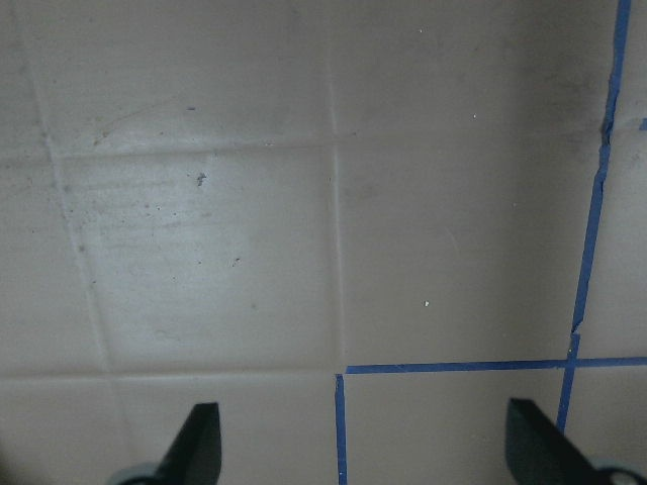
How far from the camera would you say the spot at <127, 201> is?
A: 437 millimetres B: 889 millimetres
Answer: A
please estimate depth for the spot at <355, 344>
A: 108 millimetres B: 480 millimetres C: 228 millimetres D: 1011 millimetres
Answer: B
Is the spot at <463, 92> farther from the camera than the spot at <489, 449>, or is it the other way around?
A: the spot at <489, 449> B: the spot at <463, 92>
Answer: A
